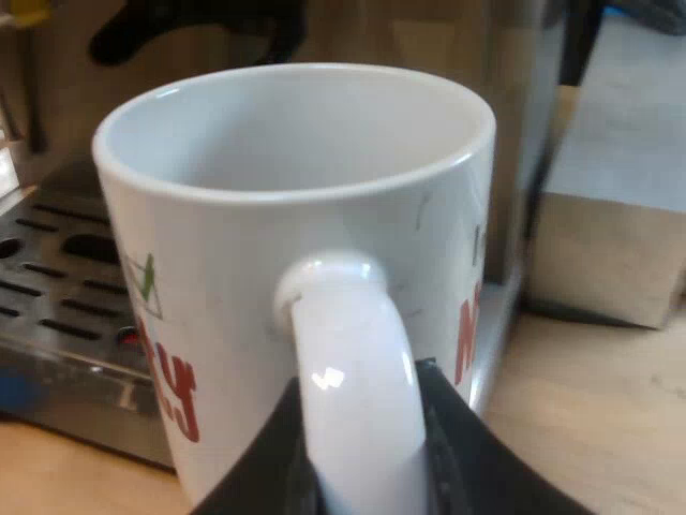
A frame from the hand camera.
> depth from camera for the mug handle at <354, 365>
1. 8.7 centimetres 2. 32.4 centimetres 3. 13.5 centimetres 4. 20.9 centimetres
1
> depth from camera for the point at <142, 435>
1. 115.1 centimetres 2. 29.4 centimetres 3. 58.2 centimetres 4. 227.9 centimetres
2
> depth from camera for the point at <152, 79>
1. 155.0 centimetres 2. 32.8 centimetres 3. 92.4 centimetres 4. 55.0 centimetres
2
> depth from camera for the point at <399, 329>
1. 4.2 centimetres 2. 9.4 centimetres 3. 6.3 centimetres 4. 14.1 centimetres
2
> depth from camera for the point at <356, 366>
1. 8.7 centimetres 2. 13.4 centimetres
1
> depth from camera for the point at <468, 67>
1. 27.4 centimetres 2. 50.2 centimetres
1
